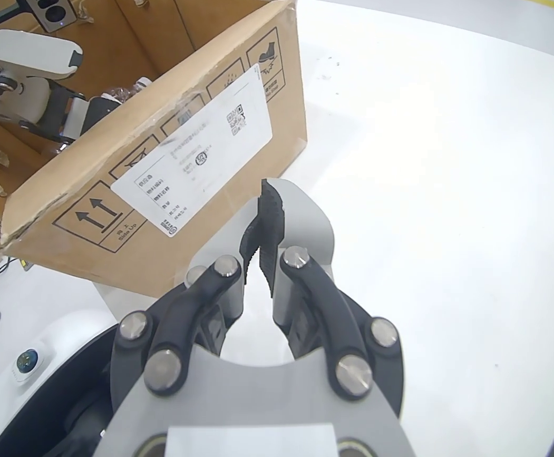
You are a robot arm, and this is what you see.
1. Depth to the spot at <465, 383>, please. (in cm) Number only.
19.7
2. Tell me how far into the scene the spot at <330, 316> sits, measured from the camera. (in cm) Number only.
7.2
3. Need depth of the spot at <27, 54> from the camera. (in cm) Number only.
10.7
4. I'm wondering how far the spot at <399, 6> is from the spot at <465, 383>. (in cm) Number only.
191.9
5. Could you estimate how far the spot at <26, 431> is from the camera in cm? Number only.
48.2
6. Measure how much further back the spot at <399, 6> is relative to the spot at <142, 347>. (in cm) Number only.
127.2
